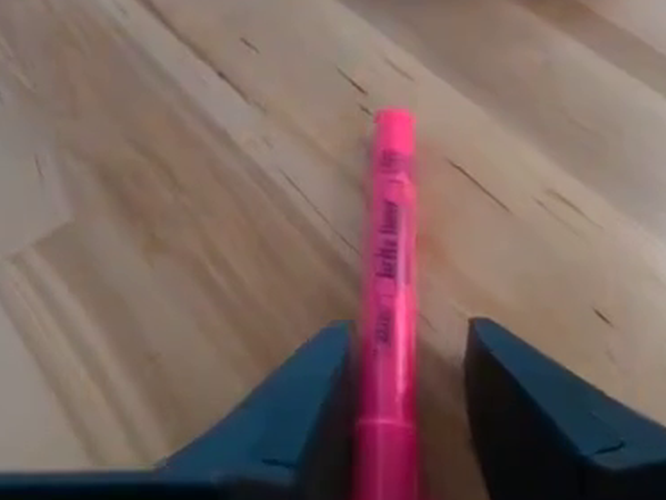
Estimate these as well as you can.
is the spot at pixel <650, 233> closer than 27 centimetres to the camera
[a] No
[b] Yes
b
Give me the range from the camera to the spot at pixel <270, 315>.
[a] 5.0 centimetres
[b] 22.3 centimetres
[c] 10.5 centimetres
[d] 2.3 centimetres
c
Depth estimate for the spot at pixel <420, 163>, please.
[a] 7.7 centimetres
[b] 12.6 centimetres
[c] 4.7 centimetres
b
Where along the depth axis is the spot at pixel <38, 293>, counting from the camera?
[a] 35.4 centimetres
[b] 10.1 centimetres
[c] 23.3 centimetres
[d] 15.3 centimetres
b
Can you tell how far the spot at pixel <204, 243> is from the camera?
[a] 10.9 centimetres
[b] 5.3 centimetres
a
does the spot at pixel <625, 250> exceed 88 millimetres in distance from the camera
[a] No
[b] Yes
b
